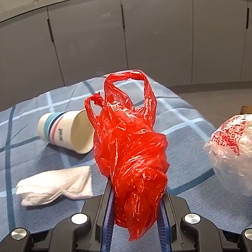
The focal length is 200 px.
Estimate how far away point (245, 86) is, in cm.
137.5
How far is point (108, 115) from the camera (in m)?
0.138
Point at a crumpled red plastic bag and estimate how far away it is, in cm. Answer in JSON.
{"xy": [130, 156], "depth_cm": 11.2}
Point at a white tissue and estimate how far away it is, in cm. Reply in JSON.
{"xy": [56, 187], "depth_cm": 23.8}
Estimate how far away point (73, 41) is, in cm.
106.7
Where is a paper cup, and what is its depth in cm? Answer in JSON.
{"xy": [66, 132], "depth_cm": 27.5}
